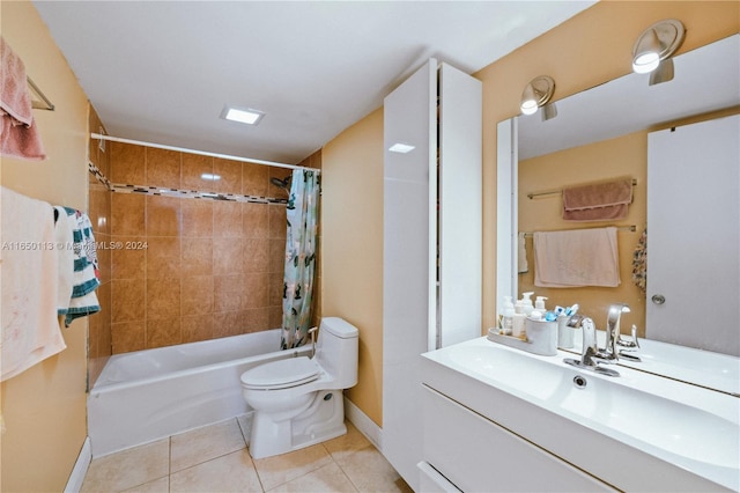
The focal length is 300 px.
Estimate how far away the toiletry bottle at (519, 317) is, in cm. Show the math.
Endpoints: (519, 299), (518, 338)
Actual size ≈ 17.4 cm
Size in the image = √((519 - 518)² + (338 - 299)²) = 39 px
Depth = focal length × actual size / size in the image = 300 × 17.4 / 39 = 133.8 cm
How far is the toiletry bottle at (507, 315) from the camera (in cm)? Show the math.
Endpoints: (509, 296), (504, 334)
Actual size ≈ 17.8 cm
Size in the image = √((509 - 504)² + (334 - 296)²) = 38 px
Depth = focal length × actual size / size in the image = 300 × 17.8 / 38 = 140.5 cm
